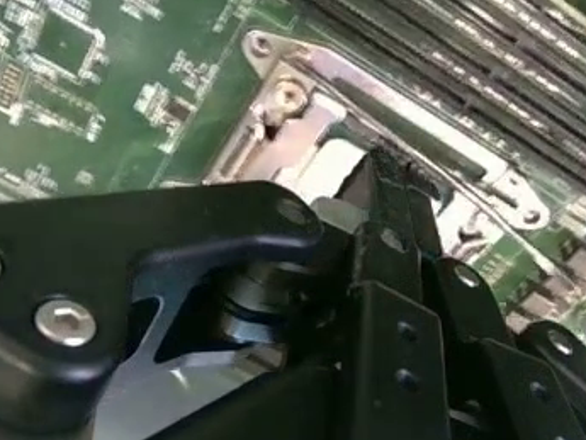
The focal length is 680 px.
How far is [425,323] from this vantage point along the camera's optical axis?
3.73 inches

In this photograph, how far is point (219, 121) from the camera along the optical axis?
0.195m

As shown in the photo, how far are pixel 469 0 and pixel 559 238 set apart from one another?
0.081 meters

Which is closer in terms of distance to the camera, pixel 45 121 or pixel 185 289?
pixel 185 289

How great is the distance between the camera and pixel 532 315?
215mm

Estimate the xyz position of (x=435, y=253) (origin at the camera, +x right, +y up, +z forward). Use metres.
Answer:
(0.027, -0.006, 0.127)

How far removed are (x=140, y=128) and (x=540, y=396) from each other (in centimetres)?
14.3

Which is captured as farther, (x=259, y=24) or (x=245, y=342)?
(x=259, y=24)

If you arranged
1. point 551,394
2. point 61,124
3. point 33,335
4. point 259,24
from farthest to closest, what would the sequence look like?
point 61,124
point 259,24
point 551,394
point 33,335

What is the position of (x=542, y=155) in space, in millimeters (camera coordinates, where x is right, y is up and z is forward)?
(70, 18, 186)

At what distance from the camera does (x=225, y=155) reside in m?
0.196

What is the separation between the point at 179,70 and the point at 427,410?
0.442ft

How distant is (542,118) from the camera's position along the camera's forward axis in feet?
0.587

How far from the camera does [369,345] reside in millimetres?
84

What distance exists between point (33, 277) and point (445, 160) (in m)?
0.137

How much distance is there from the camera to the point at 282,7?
0.174 metres

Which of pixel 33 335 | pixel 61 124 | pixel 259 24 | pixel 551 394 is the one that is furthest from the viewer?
pixel 61 124

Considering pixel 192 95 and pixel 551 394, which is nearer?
pixel 551 394

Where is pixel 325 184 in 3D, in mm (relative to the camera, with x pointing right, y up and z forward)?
(9, 10, 193)

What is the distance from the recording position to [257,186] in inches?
4.43

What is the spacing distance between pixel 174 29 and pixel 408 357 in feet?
0.412

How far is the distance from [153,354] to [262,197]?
30 mm

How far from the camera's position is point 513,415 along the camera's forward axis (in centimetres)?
8.3
